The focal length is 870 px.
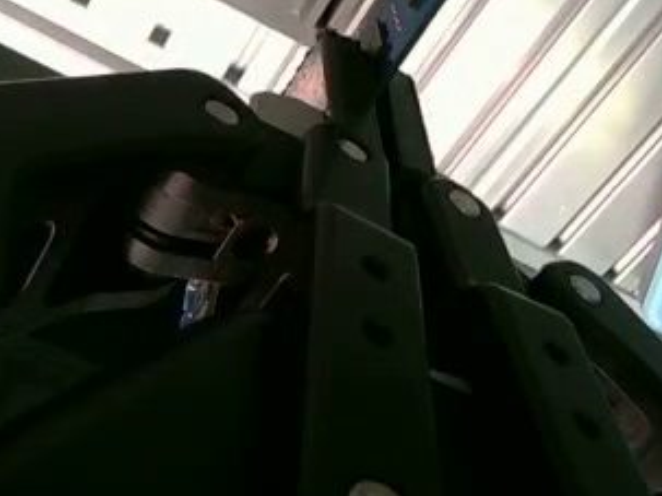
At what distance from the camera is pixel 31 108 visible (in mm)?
96

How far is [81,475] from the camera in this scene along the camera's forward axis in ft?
0.22

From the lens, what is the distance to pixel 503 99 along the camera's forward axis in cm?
42.0

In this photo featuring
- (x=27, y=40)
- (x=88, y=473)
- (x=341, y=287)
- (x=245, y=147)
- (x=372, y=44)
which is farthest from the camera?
(x=27, y=40)

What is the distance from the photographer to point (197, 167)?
11.0 cm

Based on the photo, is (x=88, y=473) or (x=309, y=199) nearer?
(x=88, y=473)

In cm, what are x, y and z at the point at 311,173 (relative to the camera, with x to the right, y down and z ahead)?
(-0.3, -1.0, 11.6)

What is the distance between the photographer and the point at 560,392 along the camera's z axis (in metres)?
0.09

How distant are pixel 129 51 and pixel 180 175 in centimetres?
31.4

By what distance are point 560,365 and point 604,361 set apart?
0.03m

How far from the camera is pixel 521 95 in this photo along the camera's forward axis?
41.9 cm

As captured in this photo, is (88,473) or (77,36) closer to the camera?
(88,473)

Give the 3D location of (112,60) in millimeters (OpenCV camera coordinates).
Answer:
(-104, -90, 404)

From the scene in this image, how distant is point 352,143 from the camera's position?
0.420ft

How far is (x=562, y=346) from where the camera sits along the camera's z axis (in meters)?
0.10

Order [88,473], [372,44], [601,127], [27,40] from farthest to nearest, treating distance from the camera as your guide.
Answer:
[601,127]
[27,40]
[372,44]
[88,473]

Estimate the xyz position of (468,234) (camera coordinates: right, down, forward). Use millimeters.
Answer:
(20, -2, 126)

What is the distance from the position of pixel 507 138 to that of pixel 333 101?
0.31m

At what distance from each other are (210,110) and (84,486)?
0.06 m

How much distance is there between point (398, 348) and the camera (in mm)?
89

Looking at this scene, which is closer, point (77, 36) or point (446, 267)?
point (446, 267)

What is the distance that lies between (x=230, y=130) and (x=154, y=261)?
0.02 meters
